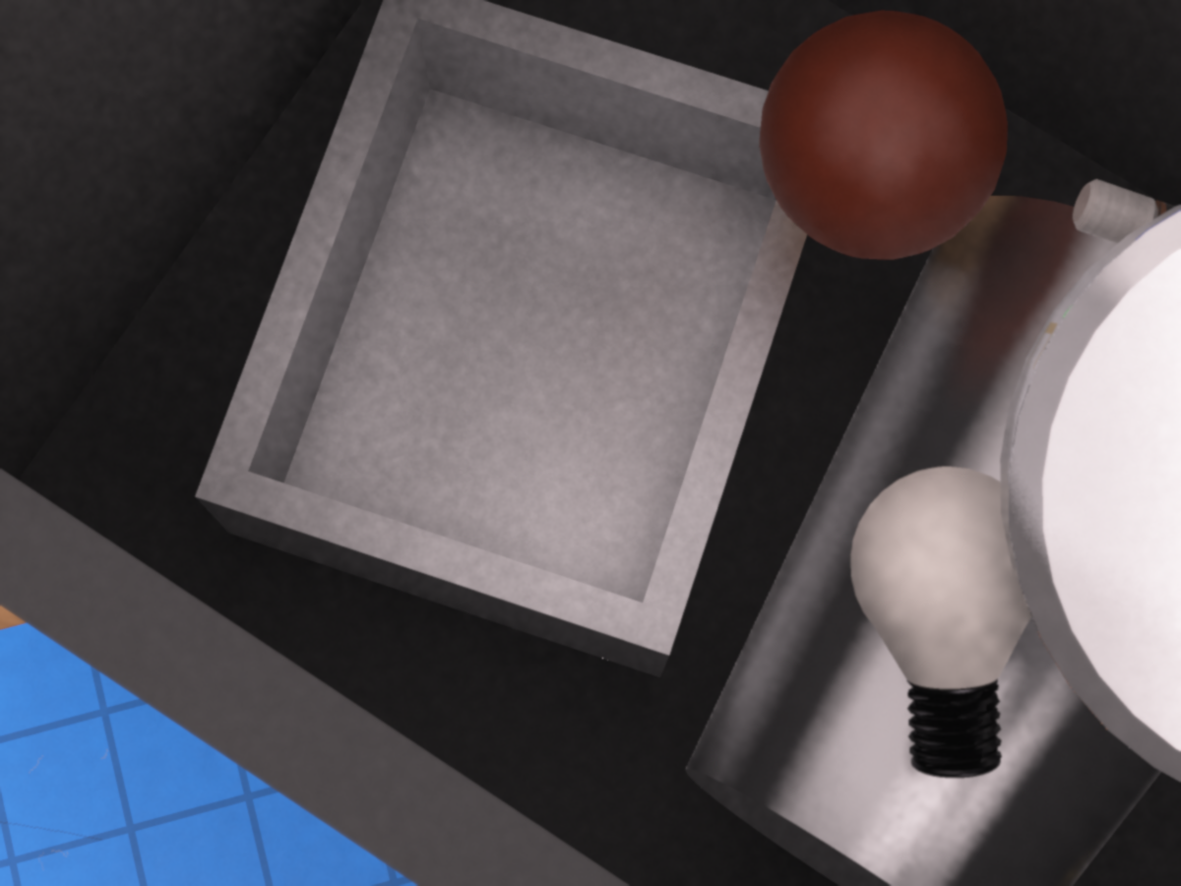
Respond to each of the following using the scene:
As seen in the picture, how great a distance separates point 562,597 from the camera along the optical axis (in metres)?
0.378

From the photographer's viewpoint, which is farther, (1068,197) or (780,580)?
(1068,197)

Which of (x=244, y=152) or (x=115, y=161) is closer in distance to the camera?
(x=115, y=161)

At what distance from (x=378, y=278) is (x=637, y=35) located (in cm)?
7.3

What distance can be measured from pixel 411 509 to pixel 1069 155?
0.492 ft

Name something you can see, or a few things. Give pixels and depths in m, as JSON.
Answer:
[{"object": "tray", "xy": [515, 330], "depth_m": 0.425}]

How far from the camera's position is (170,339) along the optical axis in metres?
0.427

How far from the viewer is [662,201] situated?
1.413 ft

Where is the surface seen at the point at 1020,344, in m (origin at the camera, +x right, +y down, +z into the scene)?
(0.069, -0.016, 0.347)

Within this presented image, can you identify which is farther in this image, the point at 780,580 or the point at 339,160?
the point at 339,160

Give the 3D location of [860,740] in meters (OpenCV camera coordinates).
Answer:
(0.042, 0.046, 0.337)

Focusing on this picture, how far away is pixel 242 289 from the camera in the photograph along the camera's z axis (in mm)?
429

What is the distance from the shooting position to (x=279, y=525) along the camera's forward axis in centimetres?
38.1

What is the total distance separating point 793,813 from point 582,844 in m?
0.079

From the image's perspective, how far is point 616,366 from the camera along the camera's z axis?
1.389ft

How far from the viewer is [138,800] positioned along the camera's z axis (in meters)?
0.411

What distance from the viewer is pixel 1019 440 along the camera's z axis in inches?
11.08

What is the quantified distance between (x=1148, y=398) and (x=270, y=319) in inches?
6.75
